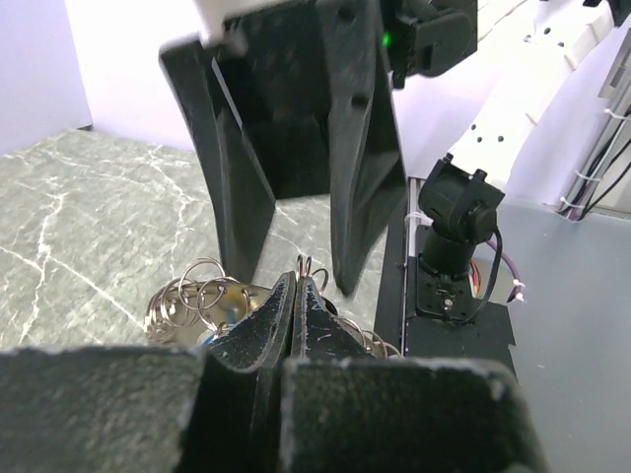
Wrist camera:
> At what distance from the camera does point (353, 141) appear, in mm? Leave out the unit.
156
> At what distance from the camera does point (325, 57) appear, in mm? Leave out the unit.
156
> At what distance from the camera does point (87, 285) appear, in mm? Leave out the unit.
448
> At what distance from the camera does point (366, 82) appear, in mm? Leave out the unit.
153
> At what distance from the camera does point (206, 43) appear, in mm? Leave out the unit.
171
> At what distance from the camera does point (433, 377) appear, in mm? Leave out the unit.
32
